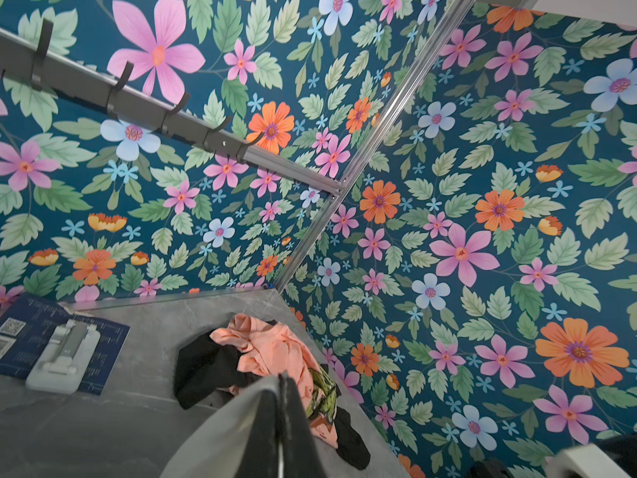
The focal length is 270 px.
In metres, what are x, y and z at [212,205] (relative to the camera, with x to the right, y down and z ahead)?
(-0.250, -0.072, 0.589)

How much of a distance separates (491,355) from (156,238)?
2.598 feet

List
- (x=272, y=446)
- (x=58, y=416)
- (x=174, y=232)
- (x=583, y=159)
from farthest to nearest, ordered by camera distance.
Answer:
(x=583, y=159) → (x=174, y=232) → (x=58, y=416) → (x=272, y=446)

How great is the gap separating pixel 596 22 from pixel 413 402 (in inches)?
34.01

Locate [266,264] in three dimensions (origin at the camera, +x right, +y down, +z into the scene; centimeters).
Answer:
(-18.3, 8.0, 88.0)

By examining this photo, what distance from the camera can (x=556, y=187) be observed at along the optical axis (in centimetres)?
61.9

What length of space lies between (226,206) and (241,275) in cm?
27.4

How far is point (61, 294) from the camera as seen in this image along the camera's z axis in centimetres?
45.3

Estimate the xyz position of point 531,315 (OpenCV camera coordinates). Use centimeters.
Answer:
(44.2, 15.1, 62.9)

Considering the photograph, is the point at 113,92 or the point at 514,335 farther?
the point at 514,335

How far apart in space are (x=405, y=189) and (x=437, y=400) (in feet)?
1.698

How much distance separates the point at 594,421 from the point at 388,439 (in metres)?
0.432

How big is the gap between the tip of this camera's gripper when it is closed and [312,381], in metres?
0.592

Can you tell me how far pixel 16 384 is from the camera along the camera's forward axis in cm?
32.9

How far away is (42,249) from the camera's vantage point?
0.392 metres

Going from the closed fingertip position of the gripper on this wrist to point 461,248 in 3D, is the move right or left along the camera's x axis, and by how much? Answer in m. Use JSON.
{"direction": "right", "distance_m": 0.354}

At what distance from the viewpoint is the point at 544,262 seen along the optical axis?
62.2 cm

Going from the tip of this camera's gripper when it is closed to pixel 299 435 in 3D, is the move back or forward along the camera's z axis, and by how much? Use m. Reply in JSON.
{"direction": "back", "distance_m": 0.026}

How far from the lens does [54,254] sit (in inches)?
16.10

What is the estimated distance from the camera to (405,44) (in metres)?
0.693

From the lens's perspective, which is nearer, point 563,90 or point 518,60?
point 563,90

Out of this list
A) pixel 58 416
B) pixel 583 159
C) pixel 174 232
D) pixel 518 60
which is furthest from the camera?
pixel 518 60

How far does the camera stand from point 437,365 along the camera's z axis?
720 millimetres

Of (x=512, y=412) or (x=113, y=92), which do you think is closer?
(x=113, y=92)

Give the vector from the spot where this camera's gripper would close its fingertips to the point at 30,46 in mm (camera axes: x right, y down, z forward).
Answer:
(-301, -251, 159)

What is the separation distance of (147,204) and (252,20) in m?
0.352

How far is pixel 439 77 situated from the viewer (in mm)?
756
